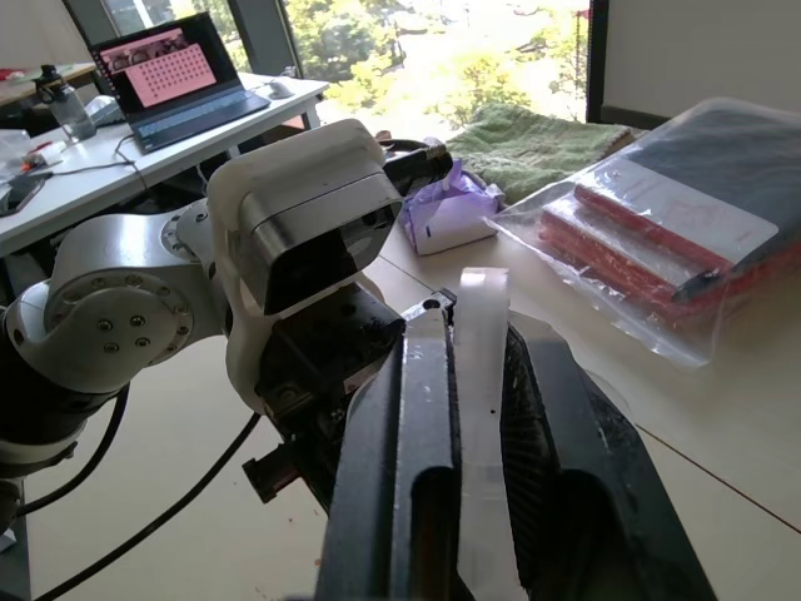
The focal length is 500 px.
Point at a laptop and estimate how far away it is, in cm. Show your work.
Pixel: (170, 75)
Opposite edges: (118, 99), (229, 58)
Span in the image = sqrt((229 - 118)^2 + (99 - 58)^2) = 118 px
Physical span: about 24.3 cm
Distance = focal length * physical span / span in the image = 500 * 24.3 / 118 = 103.0 cm
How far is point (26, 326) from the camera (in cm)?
18.5
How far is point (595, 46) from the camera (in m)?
0.80
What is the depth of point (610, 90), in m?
0.82
